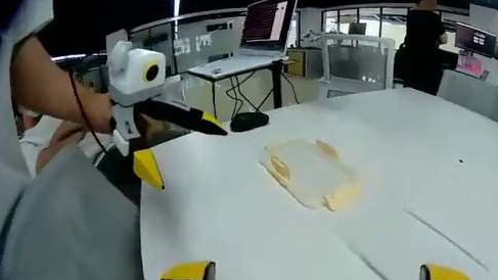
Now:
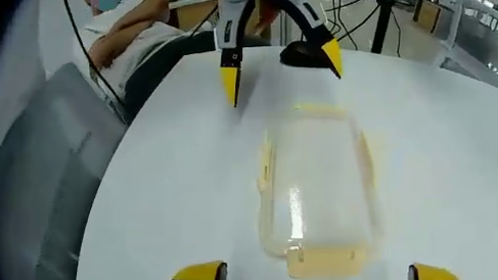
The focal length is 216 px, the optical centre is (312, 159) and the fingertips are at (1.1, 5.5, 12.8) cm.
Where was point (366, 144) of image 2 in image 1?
[324, 143]
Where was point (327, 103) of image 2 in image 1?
[282, 140]
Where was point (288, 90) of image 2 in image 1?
[253, 142]
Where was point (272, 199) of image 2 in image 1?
[295, 184]
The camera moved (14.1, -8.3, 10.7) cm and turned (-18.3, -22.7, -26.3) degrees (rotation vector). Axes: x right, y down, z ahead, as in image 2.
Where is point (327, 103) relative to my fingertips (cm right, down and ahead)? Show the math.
Same point in image 1: (282, 140)
Lens distortion: small
Corrected for the turn = (282, 140) rotated by (18.3, 22.7, 26.3) degrees = (399, 73)
Parallax in x = 399 − 327 = 72 px
Pixels from centre = 399 − 312 = 87 px
Depth = (focal length × move right − pixels from centre × move ahead) / parallax = (216 × 14.1 − 87 × 10.7) / 72 = (3045.6 − 930.9) / 72 = 2114.7 / 72 = 29.4 cm
Right of the camera ≈ 2.1 cm
Down from the camera ≈ -7.8 cm
From the fingertips = (right, down, depth) − fingertips = (2.1, -7.8, 29.4) − (1.1, 5.5, 12.8) = (1.0, -13.3, 16.6) cm
Between the fingers? no
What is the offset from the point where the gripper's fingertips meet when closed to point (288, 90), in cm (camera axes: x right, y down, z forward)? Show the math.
Same point in image 1: (253, 142)
Lens distortion: small
Corrected for the turn = (253, 142) rotated by (18.3, 22.7, 26.3) degrees = (368, 64)
Parallax in x = 368 − 288 = 80 px
Pixels from centre = 368 − 312 = 56 px
Depth = (focal length × move right − pixels from centre × move ahead) / parallax = (216 × 14.1 − 56 × 10.7) / 80 = (3045.6 − 599.2) / 80 = 2446.4 / 80 = 30.6 cm
Right of the camera ≈ -3.5 cm
Down from the camera ≈ -10.3 cm
From the fingertips = (right, down, depth) − fingertips = (-3.5, -10.3, 30.6) − (1.1, 5.5, 12.8) = (-4.6, -15.8, 17.8) cm
Between the fingers? no
